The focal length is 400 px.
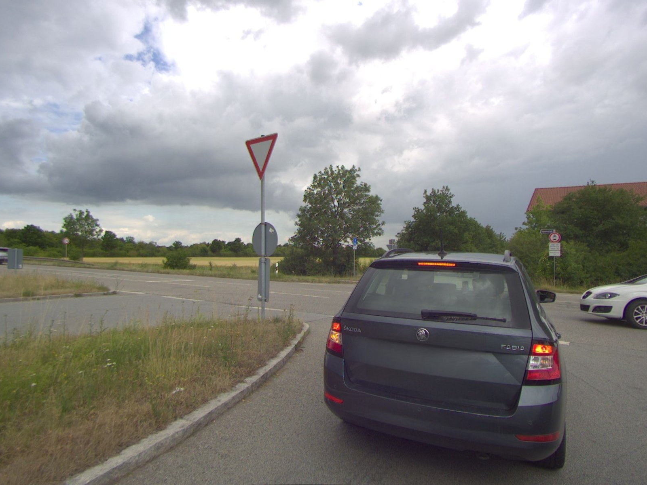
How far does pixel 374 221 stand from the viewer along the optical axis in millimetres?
32037

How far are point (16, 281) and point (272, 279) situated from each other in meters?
11.5

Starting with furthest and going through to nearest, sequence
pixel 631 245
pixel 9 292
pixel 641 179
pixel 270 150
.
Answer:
pixel 641 179 > pixel 631 245 > pixel 9 292 > pixel 270 150

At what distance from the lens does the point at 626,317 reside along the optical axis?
10.2m

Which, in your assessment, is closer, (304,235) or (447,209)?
(304,235)

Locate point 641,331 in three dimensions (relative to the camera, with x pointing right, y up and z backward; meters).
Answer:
(6.24, -1.68, -8.05)

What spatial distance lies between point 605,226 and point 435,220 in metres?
15.7

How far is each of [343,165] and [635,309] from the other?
2469 centimetres

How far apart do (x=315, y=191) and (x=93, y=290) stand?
68.7 ft

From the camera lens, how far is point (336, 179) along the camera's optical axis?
1227 inches

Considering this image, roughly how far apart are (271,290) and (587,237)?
25604 millimetres

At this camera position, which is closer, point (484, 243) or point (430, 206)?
point (430, 206)

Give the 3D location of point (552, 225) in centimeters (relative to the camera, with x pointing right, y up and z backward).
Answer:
(1700, 122, -3020)

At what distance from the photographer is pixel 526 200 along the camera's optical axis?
4221 cm

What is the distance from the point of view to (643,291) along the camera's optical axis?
30.2 ft

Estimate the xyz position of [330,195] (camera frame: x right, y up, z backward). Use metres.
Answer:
(0.57, 3.62, -32.28)

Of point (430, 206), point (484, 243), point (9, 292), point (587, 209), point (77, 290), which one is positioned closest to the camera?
point (9, 292)

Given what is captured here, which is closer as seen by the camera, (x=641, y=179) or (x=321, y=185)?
(x=321, y=185)

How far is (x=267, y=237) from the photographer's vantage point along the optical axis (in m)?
6.90

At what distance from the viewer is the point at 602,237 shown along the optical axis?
28692 millimetres

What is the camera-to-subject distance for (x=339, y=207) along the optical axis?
3023cm

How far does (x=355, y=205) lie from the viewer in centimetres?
3052

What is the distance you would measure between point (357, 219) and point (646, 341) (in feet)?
78.0
